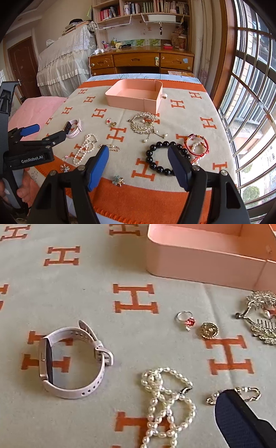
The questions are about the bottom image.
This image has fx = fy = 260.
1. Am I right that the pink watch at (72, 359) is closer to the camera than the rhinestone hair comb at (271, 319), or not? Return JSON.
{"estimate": true}
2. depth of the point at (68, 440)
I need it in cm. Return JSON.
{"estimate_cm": 18.7}
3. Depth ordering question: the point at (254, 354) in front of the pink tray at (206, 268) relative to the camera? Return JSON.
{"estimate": true}
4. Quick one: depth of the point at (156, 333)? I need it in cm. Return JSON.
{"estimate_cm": 25.5}
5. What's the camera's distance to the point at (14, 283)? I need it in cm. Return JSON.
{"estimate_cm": 28.6}
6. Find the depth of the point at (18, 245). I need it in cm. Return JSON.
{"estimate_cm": 33.4}
